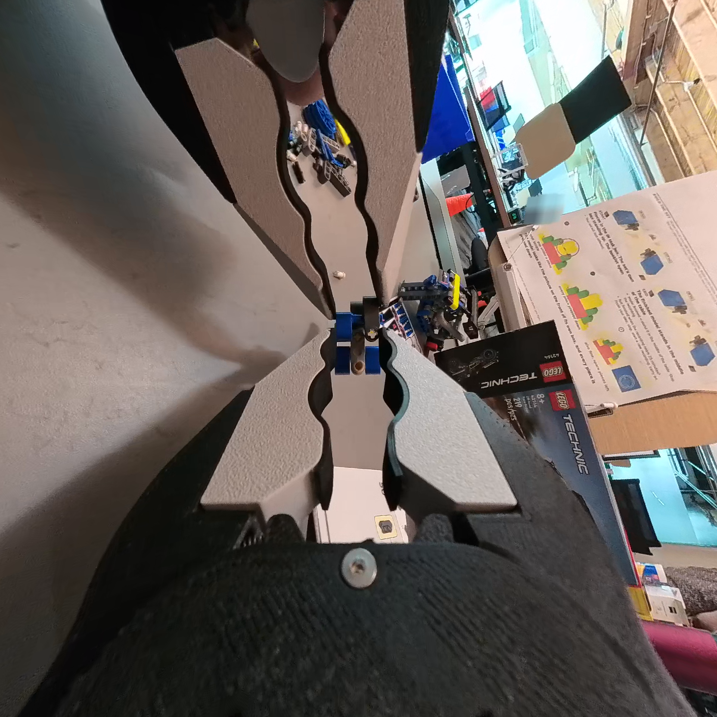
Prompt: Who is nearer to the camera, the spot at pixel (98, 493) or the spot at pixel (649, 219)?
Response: spot at pixel (98, 493)

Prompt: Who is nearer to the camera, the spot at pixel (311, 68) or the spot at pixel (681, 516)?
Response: spot at pixel (311, 68)

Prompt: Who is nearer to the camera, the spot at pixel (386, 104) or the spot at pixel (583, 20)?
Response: spot at pixel (386, 104)

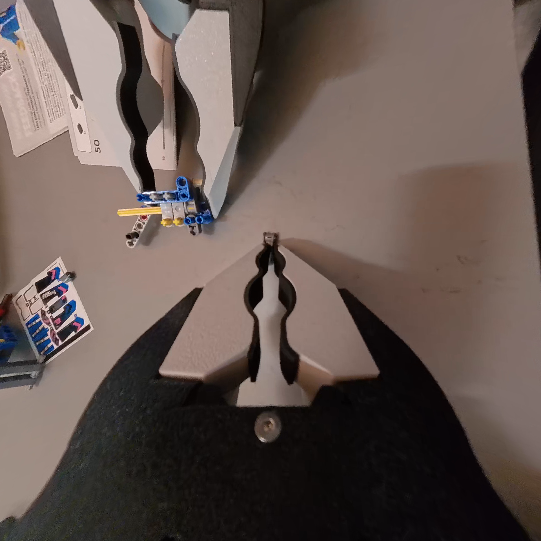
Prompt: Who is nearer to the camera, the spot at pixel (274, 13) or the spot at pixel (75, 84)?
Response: spot at pixel (75, 84)

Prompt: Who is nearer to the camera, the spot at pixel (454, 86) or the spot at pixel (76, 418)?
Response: spot at pixel (454, 86)

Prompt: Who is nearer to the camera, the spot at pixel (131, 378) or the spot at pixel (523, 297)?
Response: spot at pixel (131, 378)

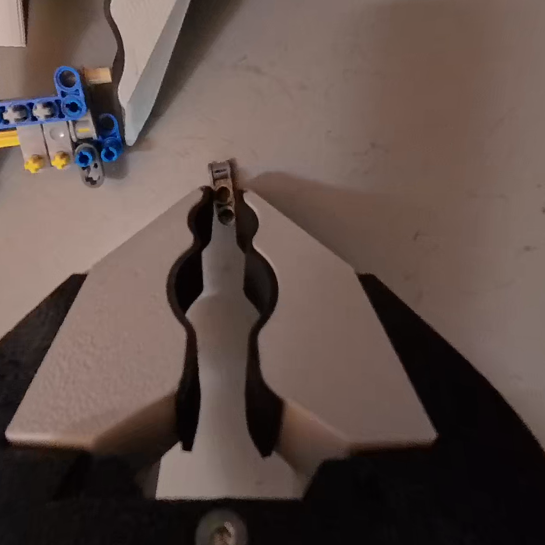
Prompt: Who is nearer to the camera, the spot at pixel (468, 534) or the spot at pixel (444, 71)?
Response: spot at pixel (468, 534)

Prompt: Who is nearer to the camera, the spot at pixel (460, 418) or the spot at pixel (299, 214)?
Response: spot at pixel (460, 418)

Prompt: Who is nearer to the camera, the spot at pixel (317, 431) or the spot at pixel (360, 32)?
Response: spot at pixel (317, 431)

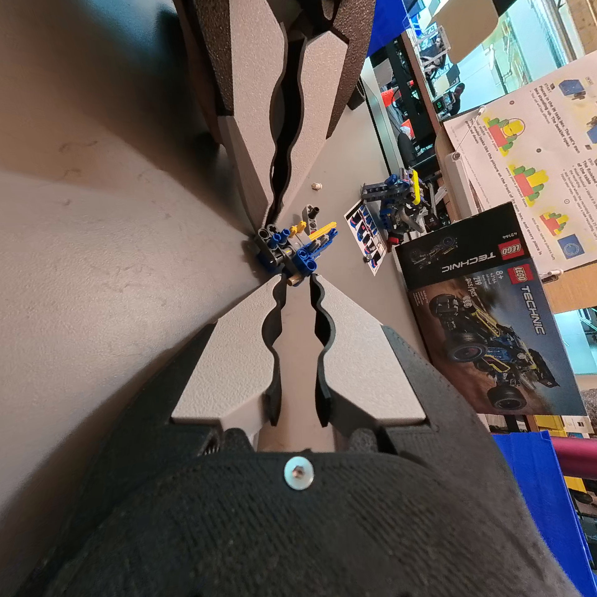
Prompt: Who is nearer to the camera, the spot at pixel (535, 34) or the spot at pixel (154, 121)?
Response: spot at pixel (154, 121)

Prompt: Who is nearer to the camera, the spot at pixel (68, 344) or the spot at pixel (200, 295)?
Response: spot at pixel (68, 344)

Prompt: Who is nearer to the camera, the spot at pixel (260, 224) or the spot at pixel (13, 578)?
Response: spot at pixel (13, 578)

